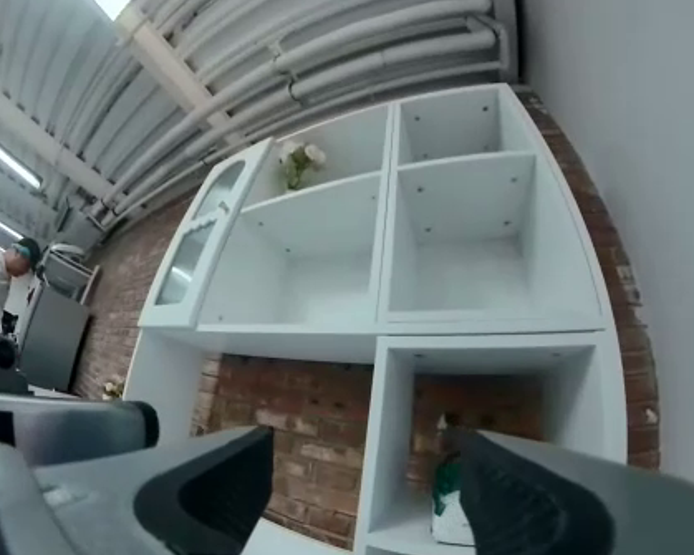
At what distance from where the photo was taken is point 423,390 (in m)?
0.56

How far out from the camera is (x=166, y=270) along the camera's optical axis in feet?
2.25

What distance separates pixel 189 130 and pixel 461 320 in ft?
6.65

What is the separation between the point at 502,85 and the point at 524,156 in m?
0.34

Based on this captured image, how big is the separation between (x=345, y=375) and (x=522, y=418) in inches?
18.11

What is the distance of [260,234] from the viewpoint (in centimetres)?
72.7

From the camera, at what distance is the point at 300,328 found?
0.39 metres

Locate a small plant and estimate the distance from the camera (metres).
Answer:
(297,164), 0.758 metres

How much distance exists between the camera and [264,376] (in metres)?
0.76

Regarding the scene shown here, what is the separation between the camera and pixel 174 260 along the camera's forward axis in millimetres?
696

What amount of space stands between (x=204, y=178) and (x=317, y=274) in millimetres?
1758

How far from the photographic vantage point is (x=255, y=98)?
1.35 m

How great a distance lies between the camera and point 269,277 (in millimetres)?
746

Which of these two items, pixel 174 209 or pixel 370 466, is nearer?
pixel 370 466

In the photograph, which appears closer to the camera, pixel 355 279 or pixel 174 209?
pixel 355 279

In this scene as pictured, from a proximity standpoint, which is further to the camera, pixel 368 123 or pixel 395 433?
pixel 368 123

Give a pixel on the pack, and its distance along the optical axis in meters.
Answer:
(448, 502), 0.203 meters

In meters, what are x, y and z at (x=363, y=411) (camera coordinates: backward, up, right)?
(-0.585, -0.344, 0.040)

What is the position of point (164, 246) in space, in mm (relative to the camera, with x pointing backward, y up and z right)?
(-1639, 254, -1340)
